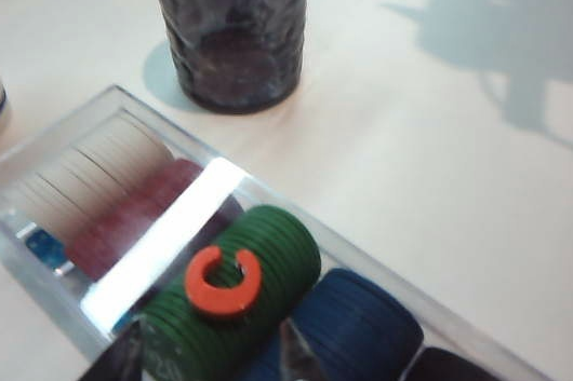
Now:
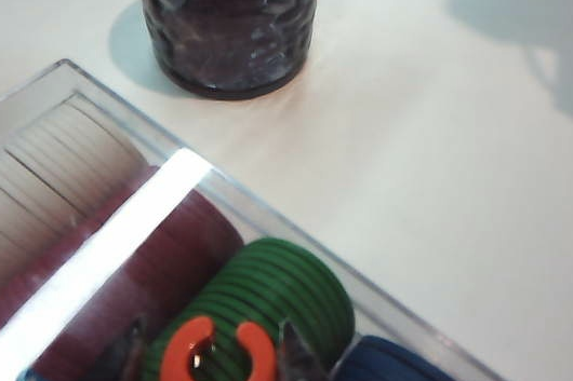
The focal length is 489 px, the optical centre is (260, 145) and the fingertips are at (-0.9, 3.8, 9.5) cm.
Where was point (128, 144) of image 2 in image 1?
[160, 143]
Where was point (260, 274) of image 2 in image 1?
[252, 226]
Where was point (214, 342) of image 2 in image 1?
[220, 264]
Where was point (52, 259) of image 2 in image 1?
[110, 218]
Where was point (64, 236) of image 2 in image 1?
[116, 207]
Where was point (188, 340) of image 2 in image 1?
[203, 260]
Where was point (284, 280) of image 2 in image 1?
[269, 229]
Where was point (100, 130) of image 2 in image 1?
[140, 134]
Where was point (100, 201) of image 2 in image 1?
[140, 183]
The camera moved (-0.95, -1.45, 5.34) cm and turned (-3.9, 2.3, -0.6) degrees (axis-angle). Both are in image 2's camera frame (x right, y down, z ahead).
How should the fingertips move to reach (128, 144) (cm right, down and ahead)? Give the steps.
Same point in image 1: (160, 143)
Lens distortion: small
Without the rotation = (160, 143) rotated by (3.9, -2.3, 0.6) degrees = (139, 108)
Parallax in y = 108 - 144 = -36 px
Pixels from centre = 108 - 145 = -37 px
Depth = (focal length × move down - pixels from centre × move ahead) / parallax = (489 × (-1.45) - (-37) × 5.34) / (-36) = (-709.05 - (-197.58)) / (-36) = -511.47 / (-36) = 14.2 cm
Right of the camera = (x - centre x) × depth / focal length = (128 - 260) × 14.2 / 489 = -3.8 cm
Down from the camera = (y - centre y) × depth / focal length = (144 - 145) × 14.2 / 489 = 0.0 cm
Offset = (right, down, depth) - fingertips = (-3.8, 0.0, 14.2) - (-0.9, 3.8, 9.5) = (-2.9, -3.8, 4.7) cm
Between the fingers? no
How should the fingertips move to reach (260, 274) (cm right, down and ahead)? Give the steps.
Same point in image 1: (252, 226)
Lens distortion: small
Without the rotation = (252, 226) rotated by (3.9, -2.3, 0.6) degrees = (232, 192)
Parallax in y = 192 - 274 = -82 px
Pixels from centre = 192 - 145 = 47 px
Depth = (focal length × move down - pixels from centre × move ahead) / parallax = (489 × (-1.45) - 47 × 5.34) / (-82) = (-709.05 - 250.98) / (-82) = -960.03 / (-82) = 11.7 cm
Right of the camera = (x - centre x) × depth / focal length = (260 - 260) × 11.7 / 489 = 0.0 cm
Down from the camera = (y - centre y) × depth / focal length = (274 - 145) × 11.7 / 489 = 3.1 cm
Offset = (right, down, depth) - fingertips = (0.0, 3.1, 11.7) - (-0.9, 3.8, 9.5) = (0.9, -0.7, 2.2) cm
Between the fingers? no
